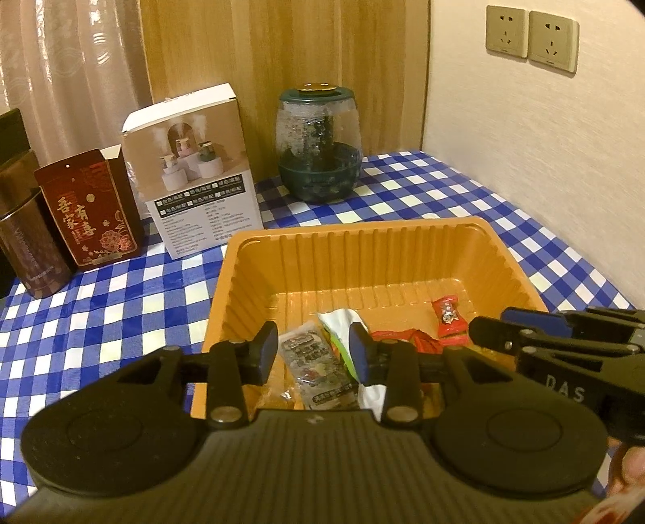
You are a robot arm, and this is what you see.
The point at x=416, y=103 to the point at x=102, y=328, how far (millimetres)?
660 mm.
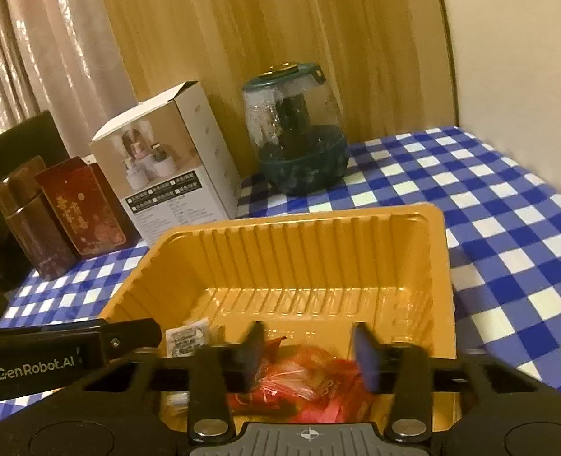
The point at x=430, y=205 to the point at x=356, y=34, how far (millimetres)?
346 mm.
